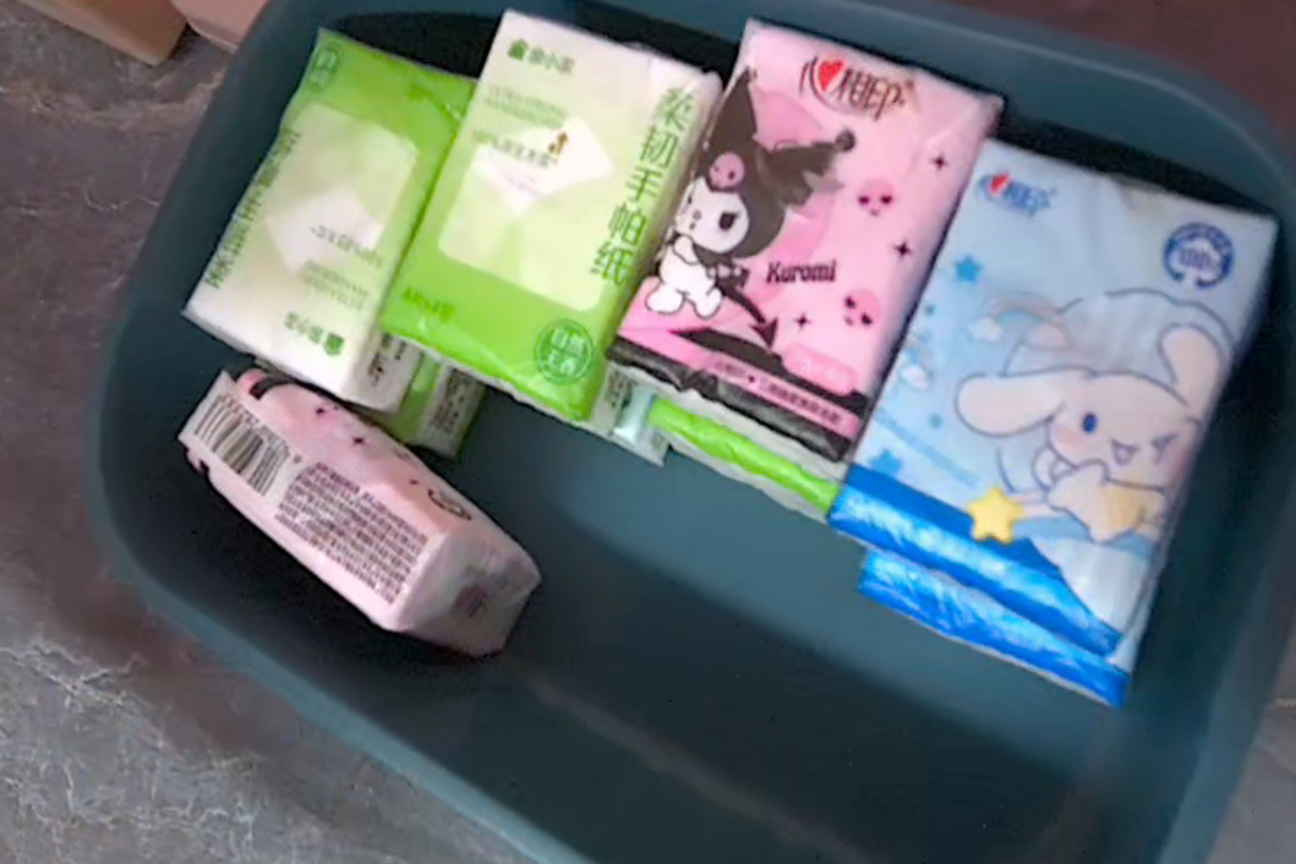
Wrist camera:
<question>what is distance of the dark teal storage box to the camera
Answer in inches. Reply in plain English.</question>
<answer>Roughly 10.1 in.</answer>
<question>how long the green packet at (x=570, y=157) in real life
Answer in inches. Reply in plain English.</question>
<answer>close to 2.8 in</answer>
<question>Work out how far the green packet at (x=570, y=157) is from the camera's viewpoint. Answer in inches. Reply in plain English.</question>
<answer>Depth: 9.9 in.</answer>
